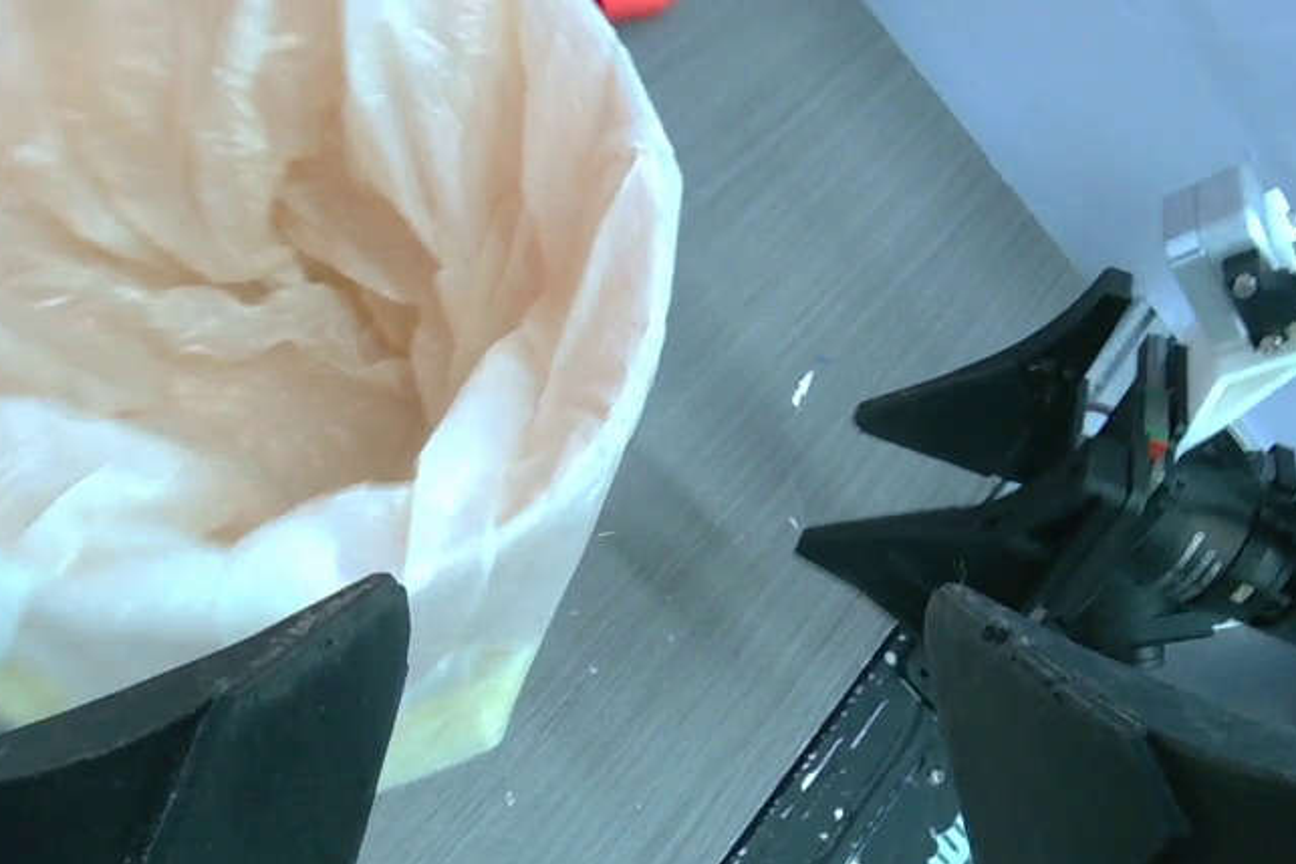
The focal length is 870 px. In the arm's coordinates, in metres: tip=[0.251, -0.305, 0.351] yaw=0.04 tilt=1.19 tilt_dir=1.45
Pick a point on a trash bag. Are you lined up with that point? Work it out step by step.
Trash bag: pixel (248, 242)
Where the gripper would land if lowered vertically: (493, 662)
Error right in the image ≈ -0.099 m
Error up in the image ≈ 0.177 m
Image right, in the arm's axes = (cos(yaw), sin(yaw)) = (cos(0.04), sin(0.04)) = (0.999, 0.040)
Image up, in the arm's axes = (-sin(yaw), cos(yaw)) = (-0.040, 0.999)
Move = error right × image right + error up × image up = -0.099 × (0.999, 0.040) + 0.177 × (-0.040, 0.999) = (-0.106, 0.173) m
Goal = tip + move = (0.251, -0.305) + (-0.106, 0.173) = (0.145, -0.132) m
Distance to move = √((-0.106)² + 0.173²) = 0.203 m
Lined up (within 0.02 m)? 0.203 ≥ 0.02, so no
